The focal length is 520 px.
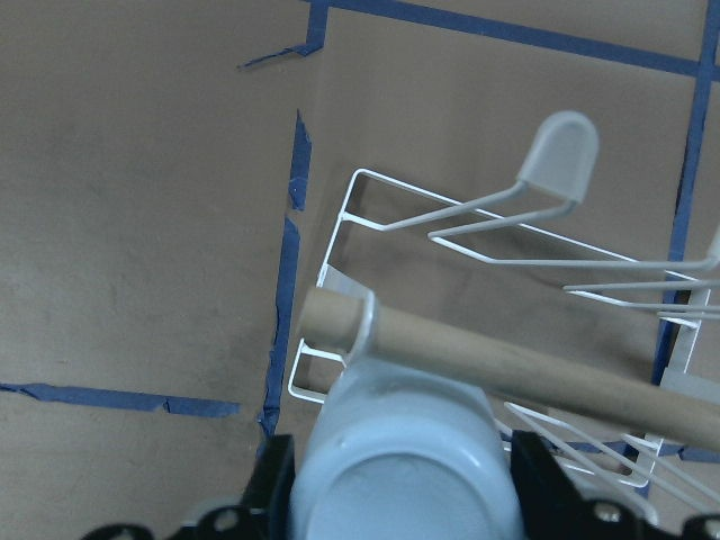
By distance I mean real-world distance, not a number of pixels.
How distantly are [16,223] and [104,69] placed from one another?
0.312 ft

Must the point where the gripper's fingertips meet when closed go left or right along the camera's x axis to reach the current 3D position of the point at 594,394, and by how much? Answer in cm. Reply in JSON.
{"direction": "right", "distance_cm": 4.8}

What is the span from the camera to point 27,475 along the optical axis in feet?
0.936

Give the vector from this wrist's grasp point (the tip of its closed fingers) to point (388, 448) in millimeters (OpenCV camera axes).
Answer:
(-5, -13, -26)

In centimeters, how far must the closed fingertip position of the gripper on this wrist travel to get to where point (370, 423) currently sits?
2.9

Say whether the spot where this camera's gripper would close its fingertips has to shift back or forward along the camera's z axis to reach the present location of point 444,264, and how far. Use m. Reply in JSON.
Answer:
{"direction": "forward", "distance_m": 0.143}

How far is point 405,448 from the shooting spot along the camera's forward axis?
133mm

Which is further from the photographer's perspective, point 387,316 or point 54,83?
point 54,83

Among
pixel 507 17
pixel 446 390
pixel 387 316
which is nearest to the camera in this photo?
pixel 387 316

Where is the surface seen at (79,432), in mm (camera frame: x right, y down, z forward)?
(-159, 92, 287)

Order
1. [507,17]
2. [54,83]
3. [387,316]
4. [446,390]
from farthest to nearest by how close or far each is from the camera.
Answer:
[507,17]
[54,83]
[446,390]
[387,316]

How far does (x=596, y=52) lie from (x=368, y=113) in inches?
5.57

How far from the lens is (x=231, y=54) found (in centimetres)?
28.5

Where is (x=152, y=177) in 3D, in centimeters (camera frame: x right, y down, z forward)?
(-11.7, -4.9, 28.4)

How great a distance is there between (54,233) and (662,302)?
1.162ft

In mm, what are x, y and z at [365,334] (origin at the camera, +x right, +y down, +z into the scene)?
(0, 16, 126)

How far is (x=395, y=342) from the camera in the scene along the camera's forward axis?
0.128m

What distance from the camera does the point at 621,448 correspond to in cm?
32.2

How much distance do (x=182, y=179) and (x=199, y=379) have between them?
0.112 meters

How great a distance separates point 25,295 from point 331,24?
22.3cm

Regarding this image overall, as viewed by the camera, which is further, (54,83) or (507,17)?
(507,17)

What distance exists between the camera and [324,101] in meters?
0.291

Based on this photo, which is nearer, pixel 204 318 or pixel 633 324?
pixel 204 318

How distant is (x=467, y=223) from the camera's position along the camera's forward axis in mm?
302

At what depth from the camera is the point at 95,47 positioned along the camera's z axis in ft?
0.908

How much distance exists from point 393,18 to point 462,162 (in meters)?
0.090

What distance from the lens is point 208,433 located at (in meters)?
0.295
